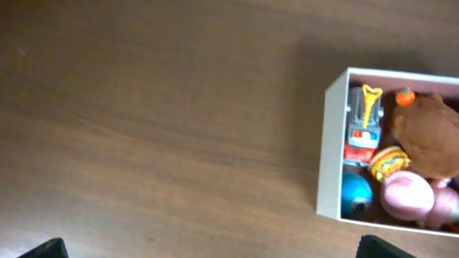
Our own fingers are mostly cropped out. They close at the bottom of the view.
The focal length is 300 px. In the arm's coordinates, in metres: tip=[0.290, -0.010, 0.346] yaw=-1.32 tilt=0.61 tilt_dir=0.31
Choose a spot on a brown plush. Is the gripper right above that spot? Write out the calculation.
Brown plush: at (434, 133)
Where the gripper would land: (224, 206)
Offset right in the image: about 0.263 m
Offset up in the image: about 0.097 m
Image right, in the arm's axes = (cos(yaw), sin(yaw)) = (cos(-1.32), sin(-1.32)) = (0.248, -0.969)
Image up, in the arm's axes = (-sin(yaw), cos(yaw)) = (0.969, 0.248)
Move = offset right * image right + offset up * image up = 0.263 * (0.248, -0.969) + 0.097 * (0.969, 0.248) = (0.159, -0.231) m
Target = tip + move = (0.290, -0.010) + (0.159, -0.231) = (0.449, -0.241) m
Distance to move = sqrt(0.159^2 + (-0.231)^2) = 0.280 m
Lined up (within 0.02 m)? 0.280 >= 0.02, so no
